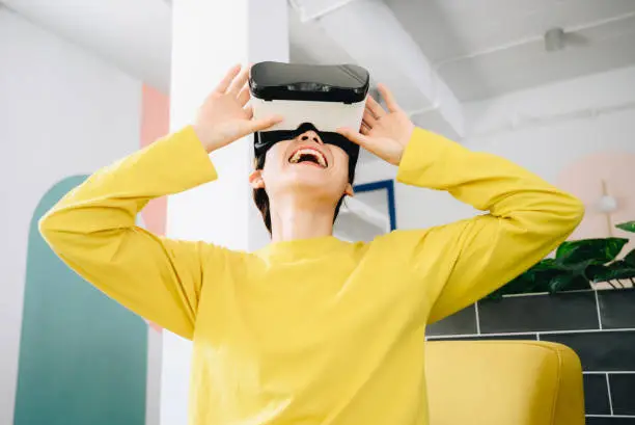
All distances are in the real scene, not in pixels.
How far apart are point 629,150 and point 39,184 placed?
3569 millimetres

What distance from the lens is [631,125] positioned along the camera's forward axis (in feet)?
12.0

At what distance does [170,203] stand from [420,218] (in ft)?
9.01

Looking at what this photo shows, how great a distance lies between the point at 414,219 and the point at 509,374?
10.9 feet

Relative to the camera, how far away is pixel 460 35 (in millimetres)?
3260

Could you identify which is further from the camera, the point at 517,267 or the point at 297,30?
the point at 297,30

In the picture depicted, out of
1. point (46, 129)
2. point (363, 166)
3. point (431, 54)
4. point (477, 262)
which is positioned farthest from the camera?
point (363, 166)

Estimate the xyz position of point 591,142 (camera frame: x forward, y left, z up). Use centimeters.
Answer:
(374, -187, 47)

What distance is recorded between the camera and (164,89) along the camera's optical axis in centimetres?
354

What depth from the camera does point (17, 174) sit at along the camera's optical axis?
8.70ft

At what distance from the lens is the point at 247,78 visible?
1.08m

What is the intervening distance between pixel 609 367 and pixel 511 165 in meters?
1.16

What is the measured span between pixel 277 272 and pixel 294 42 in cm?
226

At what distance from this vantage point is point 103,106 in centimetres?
316

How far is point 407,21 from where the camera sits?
310cm

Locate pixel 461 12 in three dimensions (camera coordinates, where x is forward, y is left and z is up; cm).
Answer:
(303, -79, 110)

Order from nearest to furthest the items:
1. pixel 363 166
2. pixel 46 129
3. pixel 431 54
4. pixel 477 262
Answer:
pixel 477 262, pixel 46 129, pixel 431 54, pixel 363 166

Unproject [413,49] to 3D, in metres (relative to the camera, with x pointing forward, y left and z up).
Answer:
(3.32, -0.58, 0.99)

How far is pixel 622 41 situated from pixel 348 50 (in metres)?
1.78

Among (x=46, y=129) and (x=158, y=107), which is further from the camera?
(x=158, y=107)

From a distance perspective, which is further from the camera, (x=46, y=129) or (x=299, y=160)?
(x=46, y=129)

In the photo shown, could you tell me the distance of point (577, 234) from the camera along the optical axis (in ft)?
12.1

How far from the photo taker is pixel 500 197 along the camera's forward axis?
96 centimetres
